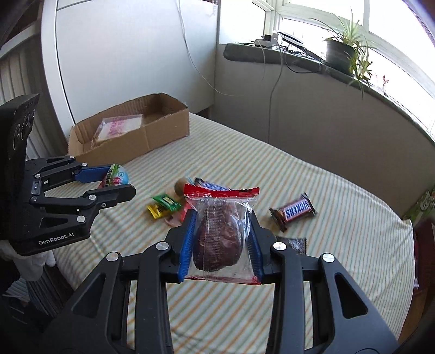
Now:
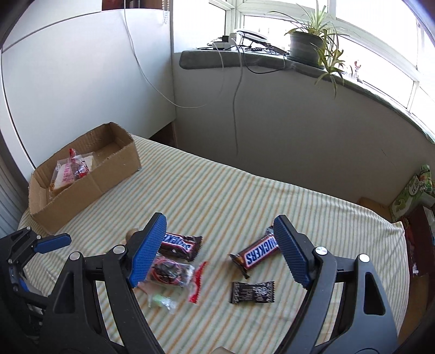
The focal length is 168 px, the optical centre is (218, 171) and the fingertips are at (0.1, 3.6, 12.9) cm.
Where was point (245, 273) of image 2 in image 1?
[284, 226]
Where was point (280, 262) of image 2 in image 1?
[311, 223]
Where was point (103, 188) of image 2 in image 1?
[151, 144]
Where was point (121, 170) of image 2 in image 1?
[172, 131]
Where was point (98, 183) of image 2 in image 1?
[148, 138]
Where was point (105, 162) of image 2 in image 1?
[158, 121]
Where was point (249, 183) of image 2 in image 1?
[286, 159]
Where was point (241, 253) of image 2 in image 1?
[280, 208]
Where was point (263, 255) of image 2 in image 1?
[299, 213]
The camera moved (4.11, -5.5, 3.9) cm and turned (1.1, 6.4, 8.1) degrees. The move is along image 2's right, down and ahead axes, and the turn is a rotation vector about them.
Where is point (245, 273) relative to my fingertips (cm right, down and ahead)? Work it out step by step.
Match in image 1: (284, 226)
Lens distortion: too large to triangulate
Estimated depth ≈ 16.8 cm
Right of the camera ≈ 3.2 cm
Down from the camera ≈ 11.9 cm
Offset = (right, down, depth) − fingertips = (3.2, 11.9, 16.8) − (0.1, 3.6, 12.9) = (3.1, 8.3, 3.9) cm
Between the fingers? no
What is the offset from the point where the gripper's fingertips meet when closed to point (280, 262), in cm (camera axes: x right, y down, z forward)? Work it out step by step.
Match in image 1: (311, 223)
Lens distortion: too large to triangulate
Estimated depth ≈ 18.6 cm
Right of the camera ≈ 8.2 cm
Down from the camera ≈ 11.8 cm
Offset = (right, down, depth) − fingertips = (8.2, 11.8, 18.6) − (0.1, 3.6, 12.9) = (8.1, 8.2, 5.7) cm
Between the fingers? no
